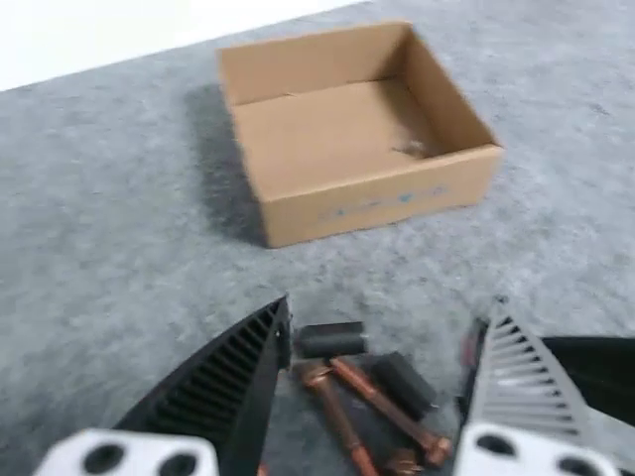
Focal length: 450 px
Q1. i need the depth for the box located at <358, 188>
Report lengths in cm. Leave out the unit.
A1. 26.6

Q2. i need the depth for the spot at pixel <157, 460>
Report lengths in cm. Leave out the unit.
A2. 7.1

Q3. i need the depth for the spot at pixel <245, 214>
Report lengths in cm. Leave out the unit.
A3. 31.1

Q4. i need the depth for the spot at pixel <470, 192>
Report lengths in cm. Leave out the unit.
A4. 30.2

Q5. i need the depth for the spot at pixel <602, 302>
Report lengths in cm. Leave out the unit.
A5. 27.4

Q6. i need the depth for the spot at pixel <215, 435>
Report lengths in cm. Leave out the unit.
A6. 8.3

